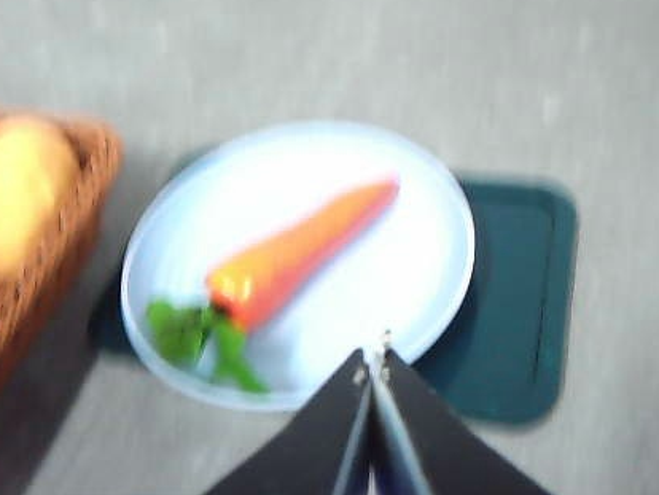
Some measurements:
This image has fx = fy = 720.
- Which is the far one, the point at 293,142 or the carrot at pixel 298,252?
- the point at 293,142
